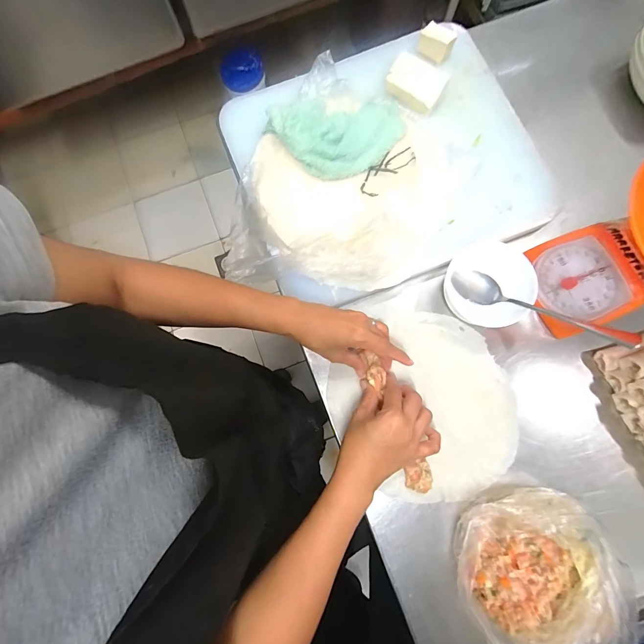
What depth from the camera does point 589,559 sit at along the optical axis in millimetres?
336

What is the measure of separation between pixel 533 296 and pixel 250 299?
0.34 metres

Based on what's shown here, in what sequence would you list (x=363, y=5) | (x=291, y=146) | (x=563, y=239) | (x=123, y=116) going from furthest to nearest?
1. (x=123, y=116)
2. (x=363, y=5)
3. (x=291, y=146)
4. (x=563, y=239)

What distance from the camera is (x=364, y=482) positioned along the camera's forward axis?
334 mm

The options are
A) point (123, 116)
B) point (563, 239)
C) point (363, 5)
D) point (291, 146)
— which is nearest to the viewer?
point (563, 239)

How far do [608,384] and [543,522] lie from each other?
0.696 ft

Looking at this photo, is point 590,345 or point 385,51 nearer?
point 590,345

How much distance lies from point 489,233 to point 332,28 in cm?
131.1

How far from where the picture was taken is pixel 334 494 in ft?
1.10

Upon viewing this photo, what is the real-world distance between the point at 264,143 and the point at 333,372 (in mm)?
328

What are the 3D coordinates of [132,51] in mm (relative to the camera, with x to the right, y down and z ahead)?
(-553, -790, 955)

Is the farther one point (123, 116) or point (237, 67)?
point (123, 116)

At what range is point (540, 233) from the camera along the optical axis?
0.45 metres

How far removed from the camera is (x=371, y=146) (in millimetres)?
424

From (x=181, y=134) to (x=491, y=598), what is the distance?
1.91 meters

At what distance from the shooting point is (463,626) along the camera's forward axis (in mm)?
378

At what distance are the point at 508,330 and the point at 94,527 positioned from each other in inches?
18.35

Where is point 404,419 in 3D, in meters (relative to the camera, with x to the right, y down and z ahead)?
(0.089, 0.104, 0.350)

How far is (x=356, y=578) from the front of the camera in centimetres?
103.5

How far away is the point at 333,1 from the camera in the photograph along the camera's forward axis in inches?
45.88

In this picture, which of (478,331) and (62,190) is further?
(62,190)

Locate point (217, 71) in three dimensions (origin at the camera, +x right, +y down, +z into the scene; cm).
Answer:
(-43.1, -103.5, 135.1)

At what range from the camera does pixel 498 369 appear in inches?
16.68
